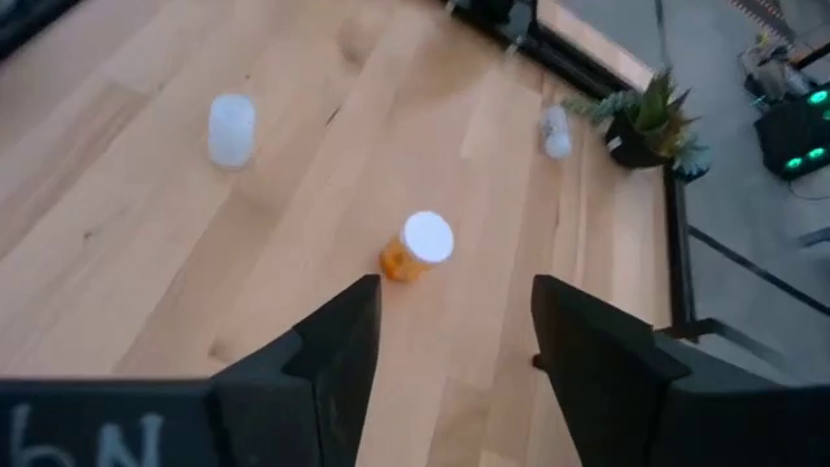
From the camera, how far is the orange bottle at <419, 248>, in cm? 33.5 centimeters.
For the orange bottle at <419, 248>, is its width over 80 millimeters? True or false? false
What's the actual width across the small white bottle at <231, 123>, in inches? It's about 1.4 inches across.
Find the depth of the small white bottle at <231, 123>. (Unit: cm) Approximately 31.6 centimeters.
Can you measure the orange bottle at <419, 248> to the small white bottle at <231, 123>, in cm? Just about 17.2 centimeters.
